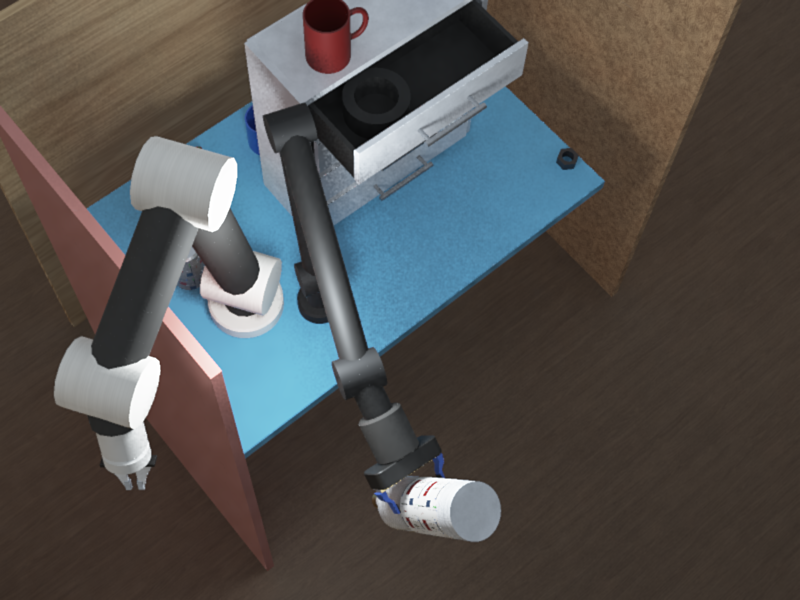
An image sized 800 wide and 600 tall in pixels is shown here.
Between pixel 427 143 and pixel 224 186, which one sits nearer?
pixel 224 186

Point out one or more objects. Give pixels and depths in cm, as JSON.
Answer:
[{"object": "bottle", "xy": [442, 508], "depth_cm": 179.3}, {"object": "nut", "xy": [564, 163], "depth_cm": 244.9}]

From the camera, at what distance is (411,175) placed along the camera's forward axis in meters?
2.37

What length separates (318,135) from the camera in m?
2.06

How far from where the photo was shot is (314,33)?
1.92 metres

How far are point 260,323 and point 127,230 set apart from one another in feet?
1.14

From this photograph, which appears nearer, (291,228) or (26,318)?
(291,228)

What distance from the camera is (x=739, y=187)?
3400mm

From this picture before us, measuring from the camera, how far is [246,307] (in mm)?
2185

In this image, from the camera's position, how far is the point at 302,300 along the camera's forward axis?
2283mm

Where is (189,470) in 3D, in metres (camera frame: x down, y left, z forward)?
(0.414, 0.512, 2.957)

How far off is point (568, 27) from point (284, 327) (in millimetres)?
934

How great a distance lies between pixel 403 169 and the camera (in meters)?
2.40

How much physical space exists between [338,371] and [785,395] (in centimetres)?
167.4

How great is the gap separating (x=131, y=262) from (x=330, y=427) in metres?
1.41

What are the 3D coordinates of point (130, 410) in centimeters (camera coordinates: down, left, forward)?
(15.7, 38.4, 173.3)

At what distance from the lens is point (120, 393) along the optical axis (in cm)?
172.9

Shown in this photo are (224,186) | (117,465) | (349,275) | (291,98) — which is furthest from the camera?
(349,275)
